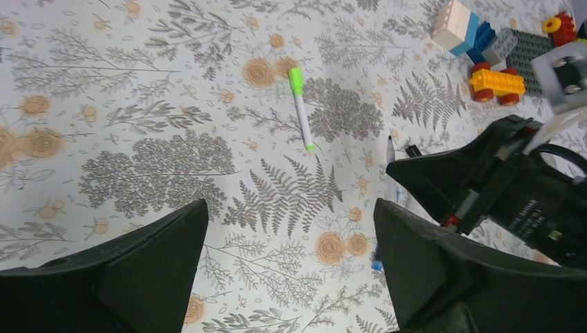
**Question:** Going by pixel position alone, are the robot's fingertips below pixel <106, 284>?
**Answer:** no

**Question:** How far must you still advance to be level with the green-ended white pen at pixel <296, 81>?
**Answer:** 24.9 cm

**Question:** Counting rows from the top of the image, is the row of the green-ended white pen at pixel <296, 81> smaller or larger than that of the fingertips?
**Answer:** smaller

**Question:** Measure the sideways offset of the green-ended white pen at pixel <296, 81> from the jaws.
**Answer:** right by 0.4 cm

